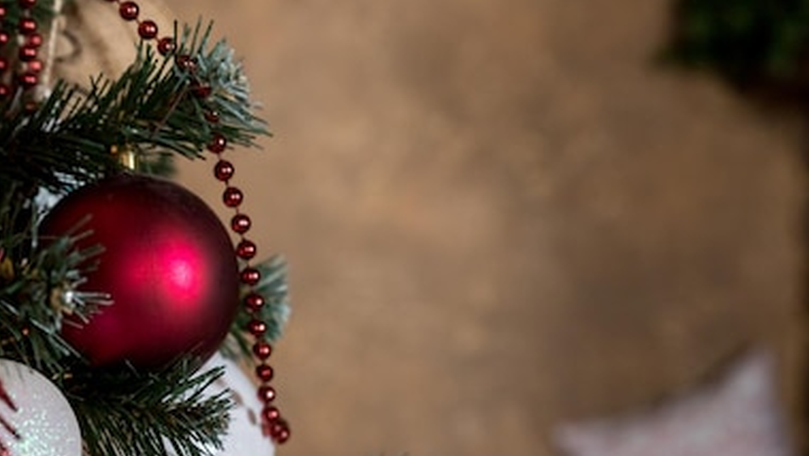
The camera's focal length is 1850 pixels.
Q1. Does the red ornament ball near 150,271 measure less than 170 millimeters from side to side? Answer yes or no.
A1. Yes

Q2. Checking: how far is the red ornament ball near 150,271 from my camera right now?
A2. Depth: 784 millimeters.

